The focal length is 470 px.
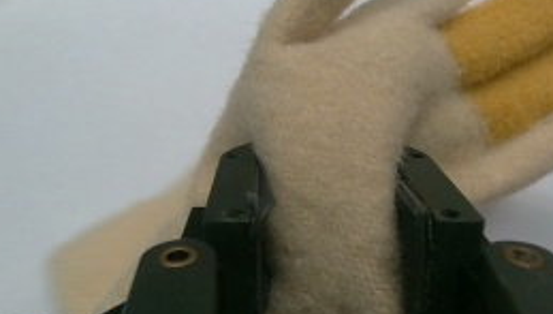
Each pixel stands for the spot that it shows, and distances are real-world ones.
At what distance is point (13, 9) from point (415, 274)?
1.244ft

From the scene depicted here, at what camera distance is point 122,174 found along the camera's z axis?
9.54 inches

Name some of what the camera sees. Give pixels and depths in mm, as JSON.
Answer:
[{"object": "cream glove", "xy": [332, 114], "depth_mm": 89}]

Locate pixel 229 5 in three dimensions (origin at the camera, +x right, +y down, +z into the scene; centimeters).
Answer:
(-3.2, -10.5, 32.2)

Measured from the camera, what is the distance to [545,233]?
193 millimetres

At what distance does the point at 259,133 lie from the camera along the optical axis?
9.2 centimetres

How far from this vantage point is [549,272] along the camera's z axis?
0.217ft

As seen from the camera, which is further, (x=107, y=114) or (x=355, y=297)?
(x=107, y=114)

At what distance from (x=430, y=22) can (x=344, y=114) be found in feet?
0.120

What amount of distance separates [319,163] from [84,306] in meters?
0.157

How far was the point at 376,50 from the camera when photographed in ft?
0.306

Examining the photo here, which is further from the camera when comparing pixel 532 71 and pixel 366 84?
pixel 532 71

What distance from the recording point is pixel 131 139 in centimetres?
25.6

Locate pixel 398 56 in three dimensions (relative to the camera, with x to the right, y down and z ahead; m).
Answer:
(0.025, -0.020, 0.094)

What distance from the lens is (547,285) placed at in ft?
0.207

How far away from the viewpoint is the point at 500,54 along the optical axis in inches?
4.35

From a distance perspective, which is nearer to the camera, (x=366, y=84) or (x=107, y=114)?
(x=366, y=84)
